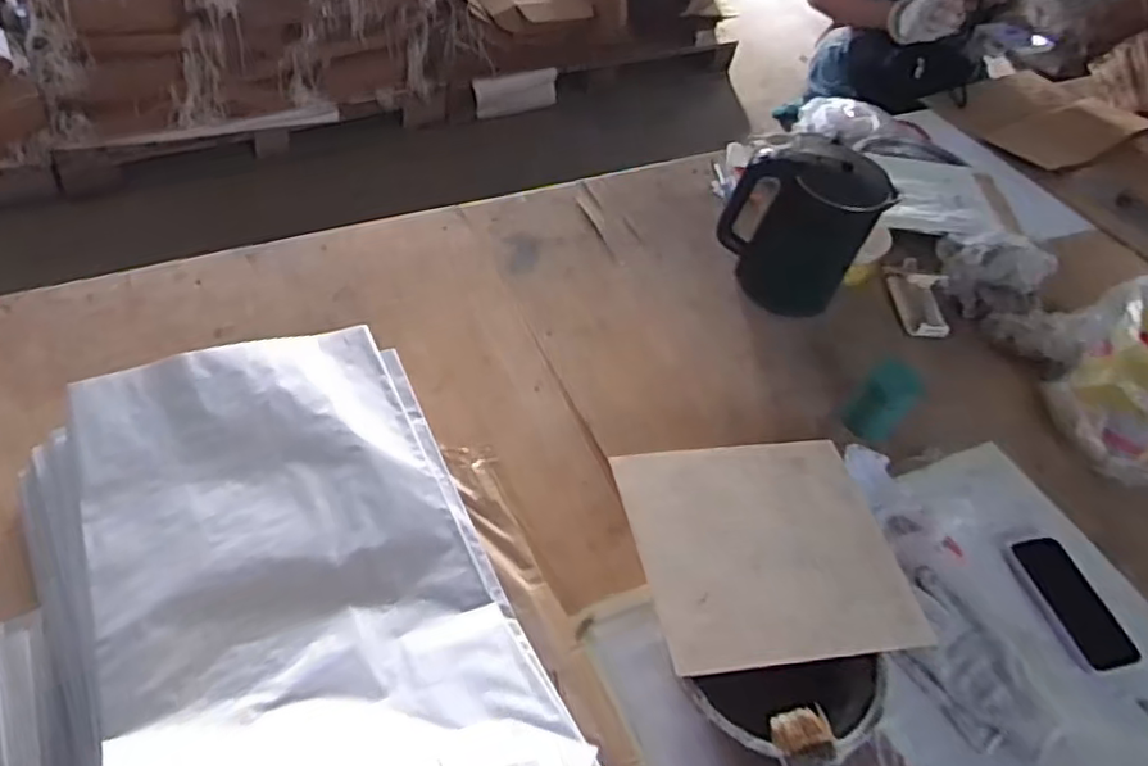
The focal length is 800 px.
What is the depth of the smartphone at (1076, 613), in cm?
89.6
